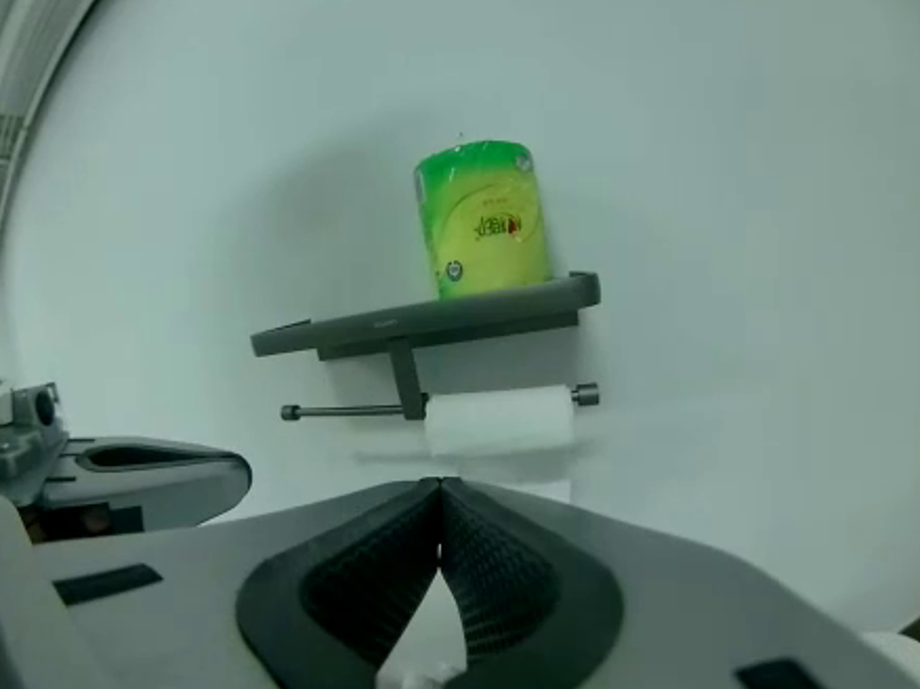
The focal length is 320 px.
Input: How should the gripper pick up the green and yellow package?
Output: Grip its sides gently and lift upward.
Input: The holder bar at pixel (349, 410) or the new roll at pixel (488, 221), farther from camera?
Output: the holder bar
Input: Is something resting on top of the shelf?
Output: Yes, a wrapped roll is resting on it.
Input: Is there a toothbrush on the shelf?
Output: No, there is no toothbrush on the shelf.
